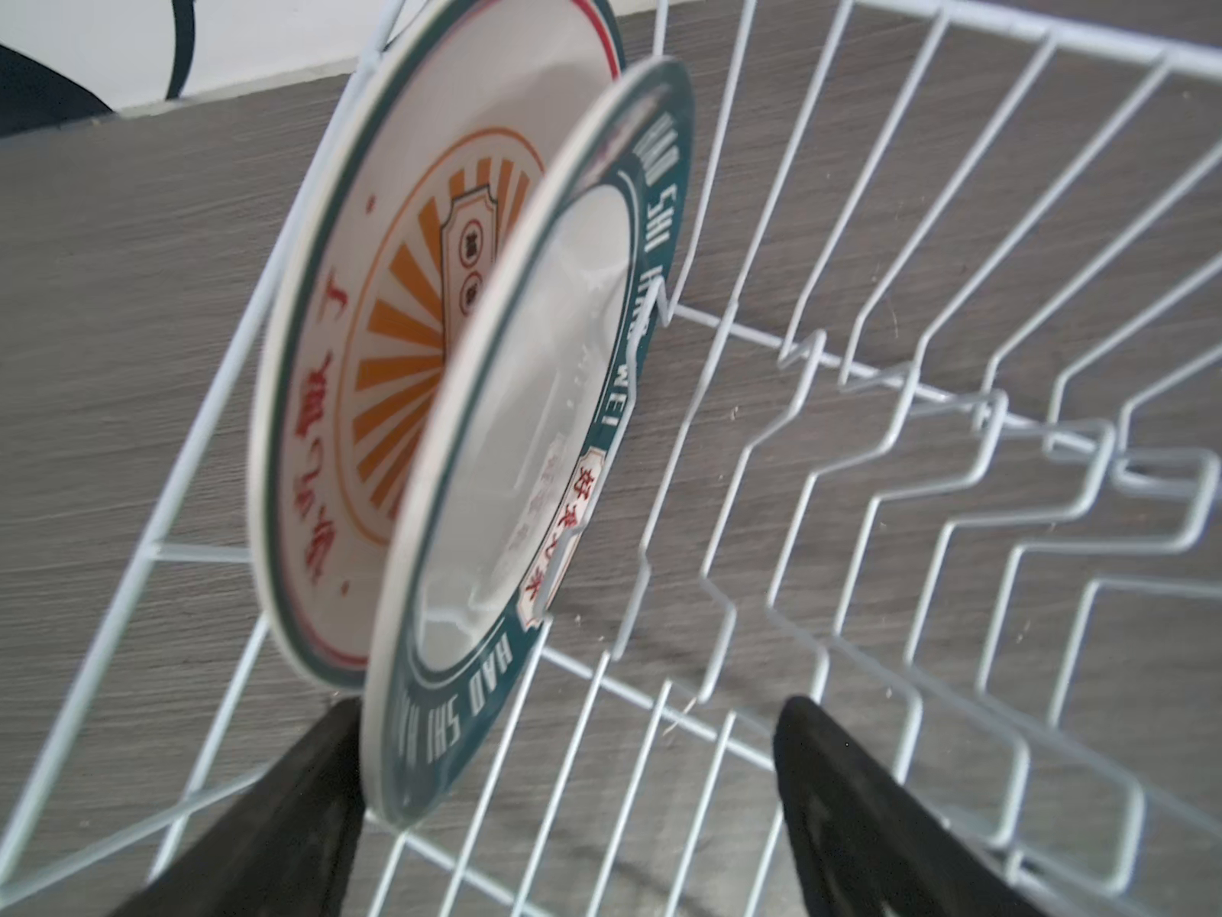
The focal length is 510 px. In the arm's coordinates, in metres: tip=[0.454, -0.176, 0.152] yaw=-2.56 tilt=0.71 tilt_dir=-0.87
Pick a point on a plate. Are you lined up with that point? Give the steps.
Plate: pixel (486, 84)
Spot straight below the gripper: (596, 639)
Gap right in the image ≈ -0.012 m
Gap up in the image ≈ 0.113 m
Image right, in the arm's axes = (cos(yaw), sin(yaw)) = (cos(-2.56), sin(-2.56)) = (-0.836, -0.549)
Image up, in the arm's axes = (-sin(yaw), cos(yaw)) = (0.549, -0.836)
Move = gap right × image right + gap up × image up = -0.012 × (-0.836, -0.549) + 0.113 × (0.549, -0.836) = (0.072, -0.088) m
Target = tip + move = (0.454, -0.176) + (0.072, -0.088) = (0.526, -0.264) m
Length of the move = √(0.072² + (-0.088)²) = 0.114 m
Lined up (within 0.02 m)? 0.114 ≥ 0.02, so no
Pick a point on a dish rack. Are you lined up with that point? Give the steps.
Dish rack: pixel (1168, 475)
Spot straight below the gripper: (596, 639)
Gap right in the image ≈ 0.234 m
Gap up in the image ≈ 0.061 m
Image right, in the arm's axes = (cos(yaw), sin(yaw)) = (cos(-2.56), sin(-2.56)) = (-0.836, -0.549)
Image up, in the arm's axes = (-sin(yaw), cos(yaw)) = (0.549, -0.836)
Move = gap right × image right + gap up × image up = 0.234 × (-0.836, -0.549) + 0.061 × (0.549, -0.836) = (-0.162, -0.179) m
Target = tip + move = (0.454, -0.176) + (-0.162, -0.179) = (0.292, -0.355) m
Length of the move = √((-0.162)² + (-0.179)²) = 0.241 m
Lined up (within 0.02 m)? 0.241 ≥ 0.02, so no
